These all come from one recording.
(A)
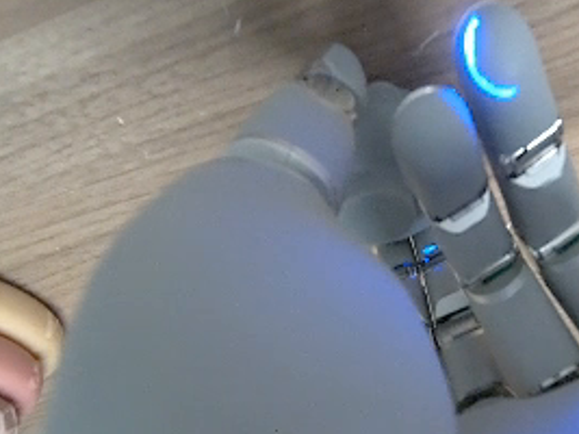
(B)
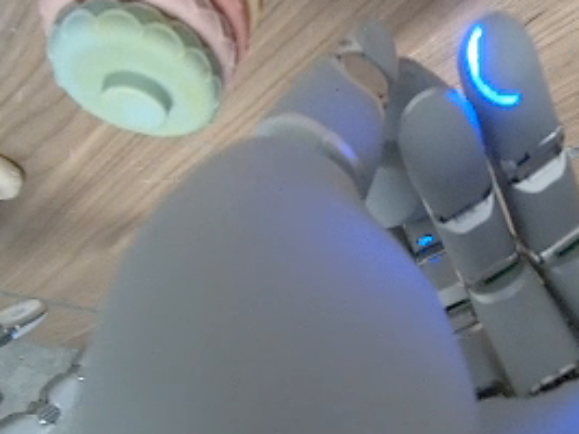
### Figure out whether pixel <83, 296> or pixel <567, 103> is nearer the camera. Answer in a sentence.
Pixel <567, 103> is the nearer one.

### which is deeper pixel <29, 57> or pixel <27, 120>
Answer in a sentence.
Pixel <27, 120> is further.

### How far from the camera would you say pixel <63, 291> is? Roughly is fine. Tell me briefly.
Roughly 27 inches from the viewpoint.

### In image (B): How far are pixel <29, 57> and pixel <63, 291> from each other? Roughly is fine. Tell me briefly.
16 inches or so.

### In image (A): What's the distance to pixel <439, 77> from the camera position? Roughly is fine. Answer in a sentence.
Its depth is about 6 inches.

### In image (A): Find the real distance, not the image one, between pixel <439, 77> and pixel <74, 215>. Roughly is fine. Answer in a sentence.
The distance is about 5 inches.

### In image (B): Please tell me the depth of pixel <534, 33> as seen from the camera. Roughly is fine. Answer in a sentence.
It's roughly 10 inches from the lens.

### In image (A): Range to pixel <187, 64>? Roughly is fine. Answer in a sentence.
Its depth is about 6 inches.

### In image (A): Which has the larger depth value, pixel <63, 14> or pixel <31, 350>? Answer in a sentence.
Pixel <31, 350> is deeper.

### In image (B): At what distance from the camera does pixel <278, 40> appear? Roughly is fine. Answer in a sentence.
The camera is 12 inches from pixel <278, 40>.

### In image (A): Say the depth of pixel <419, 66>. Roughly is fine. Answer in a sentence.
I'd say 6 inches.

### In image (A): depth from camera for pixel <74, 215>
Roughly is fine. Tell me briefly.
Roughly 8 inches from the viewpoint.

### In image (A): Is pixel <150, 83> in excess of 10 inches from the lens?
no

